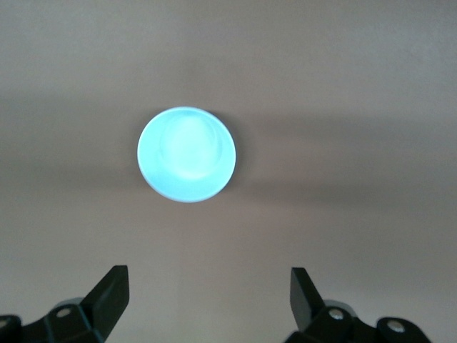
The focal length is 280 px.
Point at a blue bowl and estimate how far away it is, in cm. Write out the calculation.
Location: (187, 153)
Endpoints: (137, 154), (235, 154)
Size in the image = 235 - 137 = 98 px
Physical size: about 12.2 cm
Distance from the camera = focal length * physical size / size in the image = 280 * 12.2 / 98 = 34.9 cm
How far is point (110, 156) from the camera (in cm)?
38.1
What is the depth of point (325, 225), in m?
0.417
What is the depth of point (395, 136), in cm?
37.2
